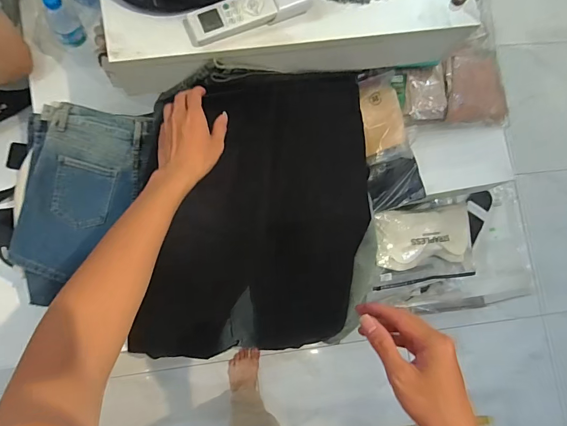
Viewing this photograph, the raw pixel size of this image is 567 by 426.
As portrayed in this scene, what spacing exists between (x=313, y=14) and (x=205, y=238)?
1.540 feet

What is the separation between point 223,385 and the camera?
1.286 meters

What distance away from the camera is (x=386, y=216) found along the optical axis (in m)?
0.989

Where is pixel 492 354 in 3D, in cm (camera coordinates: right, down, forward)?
(85.1, 58.0, 149.0)

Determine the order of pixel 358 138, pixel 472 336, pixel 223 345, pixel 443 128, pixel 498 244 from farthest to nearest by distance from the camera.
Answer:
1. pixel 472 336
2. pixel 498 244
3. pixel 223 345
4. pixel 443 128
5. pixel 358 138

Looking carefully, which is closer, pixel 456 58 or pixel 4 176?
pixel 456 58

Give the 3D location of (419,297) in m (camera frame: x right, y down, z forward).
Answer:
(0.417, 0.264, 1.130)

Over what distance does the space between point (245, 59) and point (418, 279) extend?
734mm

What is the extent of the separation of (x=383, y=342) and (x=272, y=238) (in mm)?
493

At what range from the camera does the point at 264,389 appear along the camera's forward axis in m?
1.302

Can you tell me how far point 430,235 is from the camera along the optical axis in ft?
3.284

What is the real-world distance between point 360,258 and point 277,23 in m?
0.548

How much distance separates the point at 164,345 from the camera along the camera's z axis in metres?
0.976

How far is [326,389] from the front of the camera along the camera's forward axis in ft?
4.396

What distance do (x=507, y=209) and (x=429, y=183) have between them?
1.646 ft

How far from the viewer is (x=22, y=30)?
2.787 ft

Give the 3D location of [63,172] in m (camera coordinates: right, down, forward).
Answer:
(-0.448, -0.080, 0.736)

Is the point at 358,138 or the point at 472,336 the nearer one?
the point at 358,138

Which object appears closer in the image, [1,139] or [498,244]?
[1,139]

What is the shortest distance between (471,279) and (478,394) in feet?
2.264

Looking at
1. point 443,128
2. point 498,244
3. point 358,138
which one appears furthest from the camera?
point 498,244

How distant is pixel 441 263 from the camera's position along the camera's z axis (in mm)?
1047

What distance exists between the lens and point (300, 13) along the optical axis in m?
0.616
